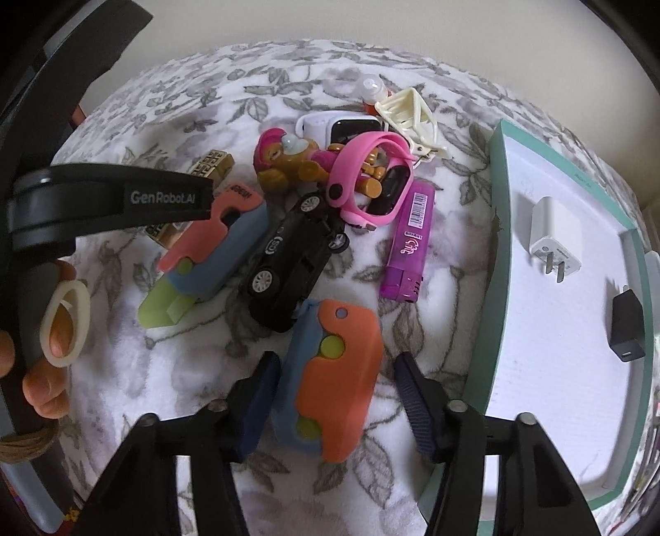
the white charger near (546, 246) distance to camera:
12.0 centimeters
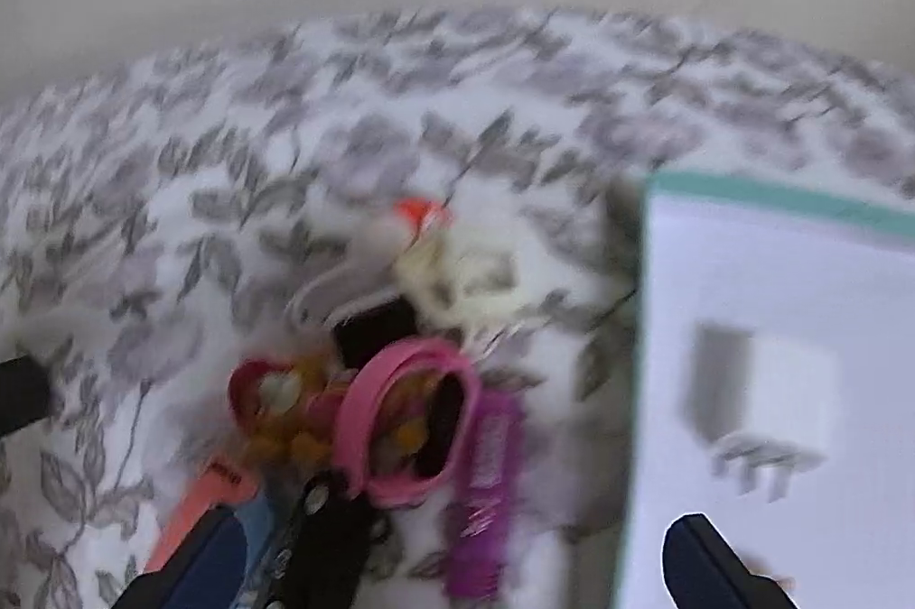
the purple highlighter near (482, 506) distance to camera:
19.3 centimeters
